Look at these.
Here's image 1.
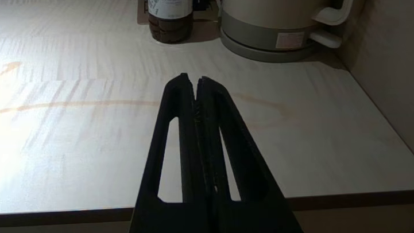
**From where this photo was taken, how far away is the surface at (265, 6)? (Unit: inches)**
18.3 in.

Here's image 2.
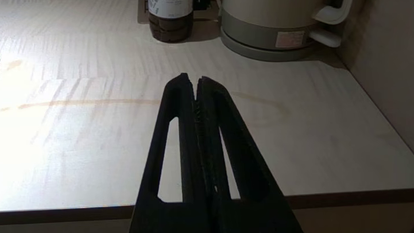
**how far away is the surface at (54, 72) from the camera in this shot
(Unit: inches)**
18.7 in.

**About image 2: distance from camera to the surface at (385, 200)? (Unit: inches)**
14.6 in.

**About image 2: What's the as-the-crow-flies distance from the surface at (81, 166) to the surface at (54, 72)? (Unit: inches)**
7.0 in.

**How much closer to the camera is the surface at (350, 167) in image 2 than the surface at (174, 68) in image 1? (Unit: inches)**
4.4 in.

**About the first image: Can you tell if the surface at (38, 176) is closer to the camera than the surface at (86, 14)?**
Yes.

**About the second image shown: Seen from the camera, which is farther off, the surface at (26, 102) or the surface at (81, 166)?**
The surface at (26, 102).

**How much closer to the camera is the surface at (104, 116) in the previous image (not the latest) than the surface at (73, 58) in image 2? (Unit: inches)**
3.6 in.

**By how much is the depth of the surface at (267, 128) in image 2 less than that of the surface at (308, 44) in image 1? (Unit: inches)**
3.6 in.

